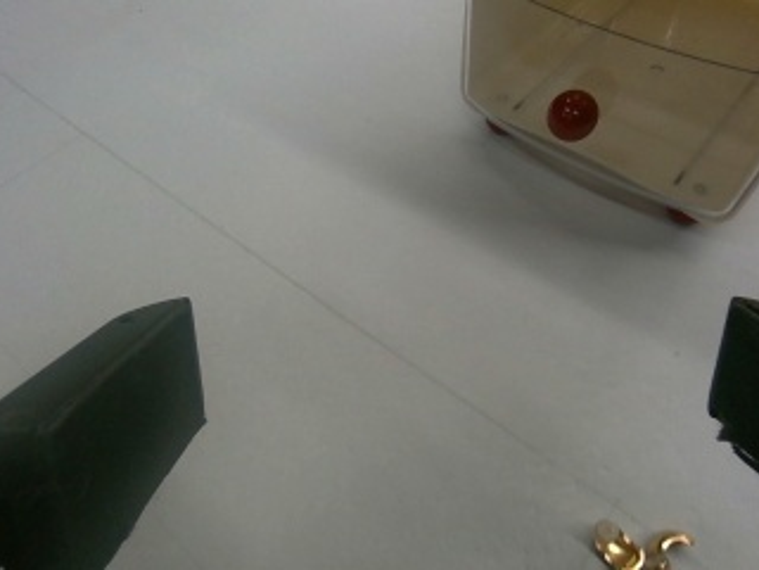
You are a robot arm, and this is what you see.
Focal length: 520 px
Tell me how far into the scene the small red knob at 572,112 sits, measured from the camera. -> Around 7 inches.
